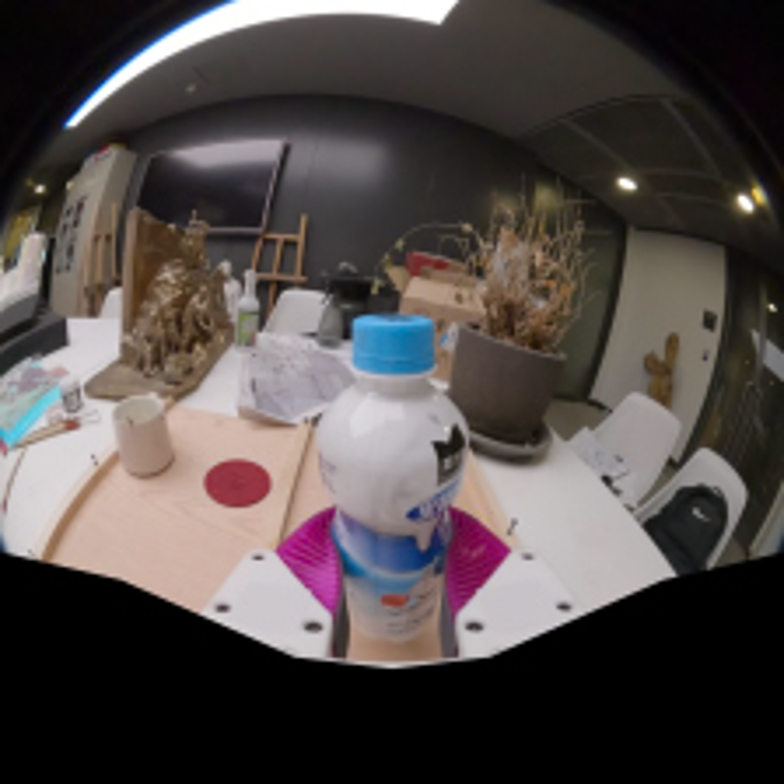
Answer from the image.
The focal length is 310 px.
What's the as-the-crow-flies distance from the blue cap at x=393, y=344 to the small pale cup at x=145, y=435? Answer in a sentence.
A straight line from the blue cap to the small pale cup would be 35.4 cm long.
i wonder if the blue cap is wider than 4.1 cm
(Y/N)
N.
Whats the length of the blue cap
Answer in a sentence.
Measured along its longest side, the blue cap is about 2.3 cm.
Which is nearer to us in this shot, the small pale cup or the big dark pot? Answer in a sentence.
Comparing the small pale cup with the big dark pot, the nearer to the camera is the small pale cup.
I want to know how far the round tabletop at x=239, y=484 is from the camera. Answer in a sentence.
From the viewpoint of this photo, the round tabletop is 33.1 cm away.
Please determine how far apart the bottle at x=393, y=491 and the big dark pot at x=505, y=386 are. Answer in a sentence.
The segment joining the bottle and the big dark pot has a length of 45.2 cm.
